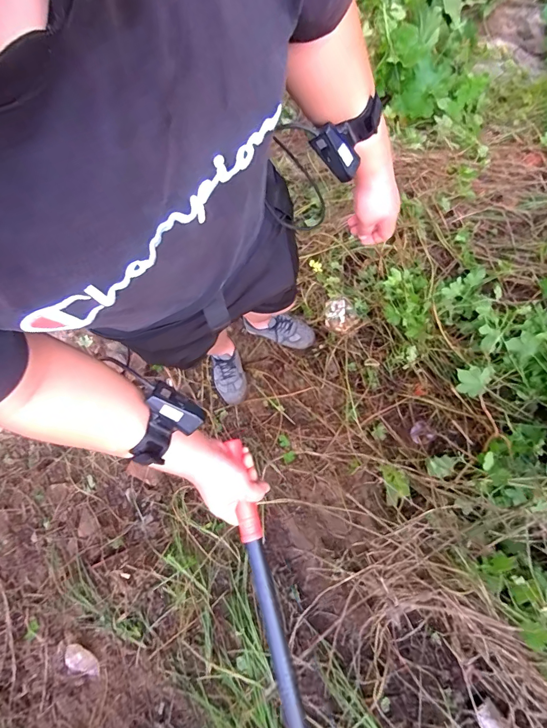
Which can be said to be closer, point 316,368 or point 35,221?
point 35,221

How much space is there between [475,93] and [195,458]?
1.689 meters

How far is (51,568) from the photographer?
1167 mm

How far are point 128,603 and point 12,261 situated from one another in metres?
1.185

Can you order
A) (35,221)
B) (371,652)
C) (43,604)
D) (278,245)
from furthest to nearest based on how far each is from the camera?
1. (43,604)
2. (371,652)
3. (278,245)
4. (35,221)

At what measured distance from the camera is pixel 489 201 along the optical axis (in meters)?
1.270

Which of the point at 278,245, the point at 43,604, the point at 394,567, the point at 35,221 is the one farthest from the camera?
the point at 43,604

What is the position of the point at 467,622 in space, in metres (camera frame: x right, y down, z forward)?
(0.329, 0.440, 0.658)

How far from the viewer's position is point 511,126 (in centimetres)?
136.1

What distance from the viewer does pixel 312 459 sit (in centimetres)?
112.3

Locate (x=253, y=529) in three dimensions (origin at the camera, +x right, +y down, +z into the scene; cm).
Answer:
(-2.7, 22.3, 52.3)

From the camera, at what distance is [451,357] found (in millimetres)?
1065

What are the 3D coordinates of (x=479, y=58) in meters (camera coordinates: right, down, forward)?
(0.868, -1.286, 1.631)

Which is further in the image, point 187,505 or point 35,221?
point 187,505

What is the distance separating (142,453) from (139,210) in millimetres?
295

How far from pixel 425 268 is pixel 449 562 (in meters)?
0.843

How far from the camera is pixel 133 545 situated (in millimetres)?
1152

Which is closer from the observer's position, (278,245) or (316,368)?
(278,245)

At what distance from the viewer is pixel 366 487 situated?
1022 mm

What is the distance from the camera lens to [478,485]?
2.782 feet

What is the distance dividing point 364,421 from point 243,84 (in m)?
0.988

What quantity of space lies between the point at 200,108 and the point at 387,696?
1.124 metres

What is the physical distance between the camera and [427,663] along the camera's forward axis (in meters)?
0.872
